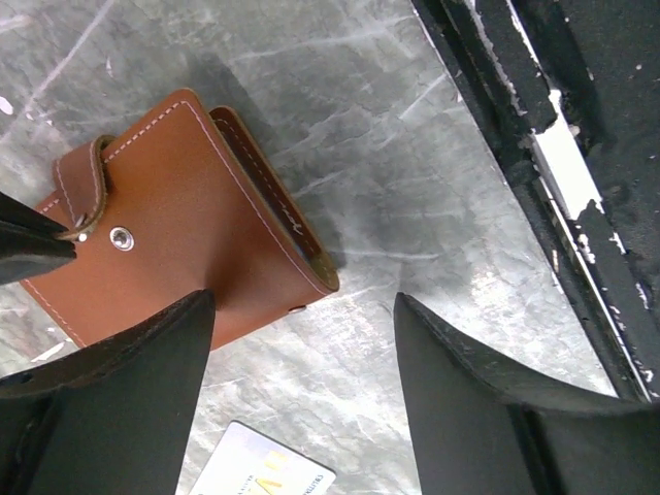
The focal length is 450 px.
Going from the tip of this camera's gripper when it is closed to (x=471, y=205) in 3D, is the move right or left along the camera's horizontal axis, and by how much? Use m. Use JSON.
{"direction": "right", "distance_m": 0.054}

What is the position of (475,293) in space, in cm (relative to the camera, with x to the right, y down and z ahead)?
(5.0, 1.6, 15.4)

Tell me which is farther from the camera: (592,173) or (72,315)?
(72,315)

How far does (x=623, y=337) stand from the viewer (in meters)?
0.150

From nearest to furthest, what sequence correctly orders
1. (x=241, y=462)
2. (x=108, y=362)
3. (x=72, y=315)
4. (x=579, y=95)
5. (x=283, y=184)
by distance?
(x=108, y=362) → (x=579, y=95) → (x=283, y=184) → (x=72, y=315) → (x=241, y=462)

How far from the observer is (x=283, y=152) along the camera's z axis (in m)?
0.145

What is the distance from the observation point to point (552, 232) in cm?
14.1

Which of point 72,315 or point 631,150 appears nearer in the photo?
point 631,150

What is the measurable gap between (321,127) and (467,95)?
44 millimetres

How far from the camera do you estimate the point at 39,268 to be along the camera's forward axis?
0.130 metres

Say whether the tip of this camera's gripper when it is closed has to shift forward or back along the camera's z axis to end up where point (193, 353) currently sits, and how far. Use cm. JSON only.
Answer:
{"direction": "back", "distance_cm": 2.2}

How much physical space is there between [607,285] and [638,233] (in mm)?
19

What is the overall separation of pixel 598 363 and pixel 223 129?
5.93 inches

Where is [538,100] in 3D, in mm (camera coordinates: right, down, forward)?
(59, -41, 126)

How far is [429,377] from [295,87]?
9.2 centimetres

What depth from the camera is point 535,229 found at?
0.465 ft

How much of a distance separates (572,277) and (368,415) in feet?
0.310

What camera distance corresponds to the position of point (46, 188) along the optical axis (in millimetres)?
166

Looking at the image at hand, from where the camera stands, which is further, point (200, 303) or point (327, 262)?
point (327, 262)

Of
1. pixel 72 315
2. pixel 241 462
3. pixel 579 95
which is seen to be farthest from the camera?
pixel 241 462

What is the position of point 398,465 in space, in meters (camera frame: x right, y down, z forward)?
(0.030, 0.095, 0.192)

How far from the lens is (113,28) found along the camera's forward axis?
0.138m

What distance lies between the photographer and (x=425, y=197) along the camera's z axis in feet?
0.470

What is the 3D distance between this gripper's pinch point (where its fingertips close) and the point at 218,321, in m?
0.033

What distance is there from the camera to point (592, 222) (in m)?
0.137

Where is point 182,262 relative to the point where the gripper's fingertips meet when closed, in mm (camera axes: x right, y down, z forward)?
(-41, -13, 1)
